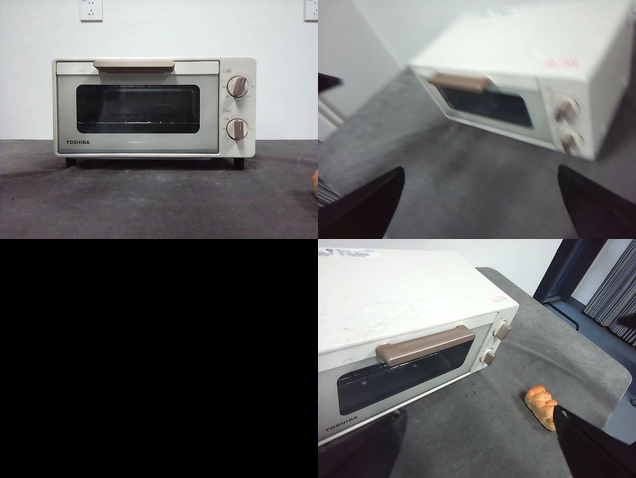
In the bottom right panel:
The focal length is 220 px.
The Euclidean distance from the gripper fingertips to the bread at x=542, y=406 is 41.2 centimeters.
